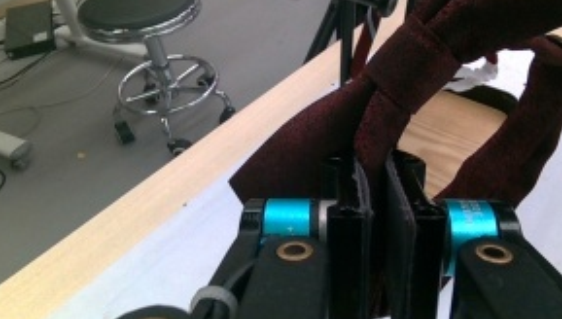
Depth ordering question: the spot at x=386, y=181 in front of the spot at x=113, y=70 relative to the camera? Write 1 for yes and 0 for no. 1
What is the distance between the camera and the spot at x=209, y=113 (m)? 1.45 meters
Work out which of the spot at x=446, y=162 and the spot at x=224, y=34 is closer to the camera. The spot at x=446, y=162
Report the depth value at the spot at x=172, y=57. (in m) 1.49 meters
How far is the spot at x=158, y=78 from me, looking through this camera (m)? 1.37 meters
